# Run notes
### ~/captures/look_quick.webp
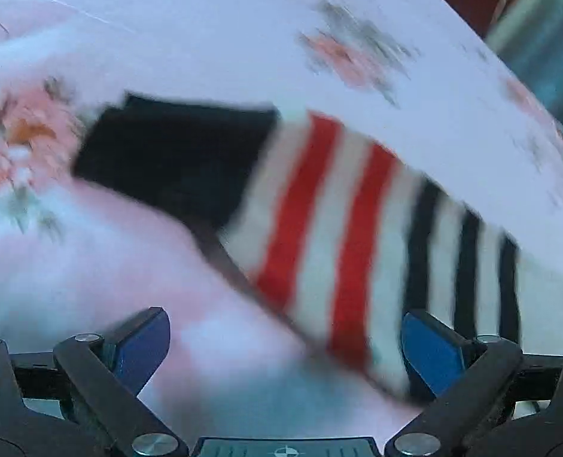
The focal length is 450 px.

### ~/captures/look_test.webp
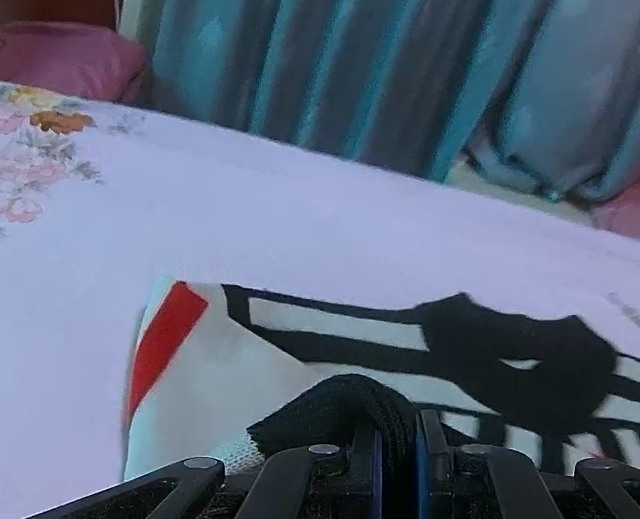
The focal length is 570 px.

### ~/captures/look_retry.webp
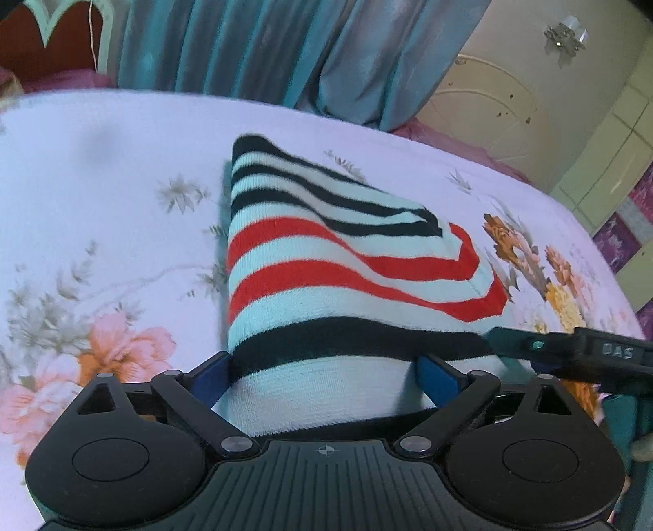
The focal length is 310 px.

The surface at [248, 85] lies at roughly 110.9 cm from the camera.
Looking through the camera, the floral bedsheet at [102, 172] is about 21.2 cm away.
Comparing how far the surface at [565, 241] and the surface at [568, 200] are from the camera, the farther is the surface at [568, 200].
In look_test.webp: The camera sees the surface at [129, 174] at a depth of 38.9 cm.
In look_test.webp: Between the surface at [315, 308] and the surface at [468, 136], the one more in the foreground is the surface at [315, 308].
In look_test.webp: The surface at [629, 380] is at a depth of 33.6 cm.
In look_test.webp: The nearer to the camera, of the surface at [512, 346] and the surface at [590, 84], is the surface at [512, 346].
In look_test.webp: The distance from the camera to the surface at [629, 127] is 134.4 cm.
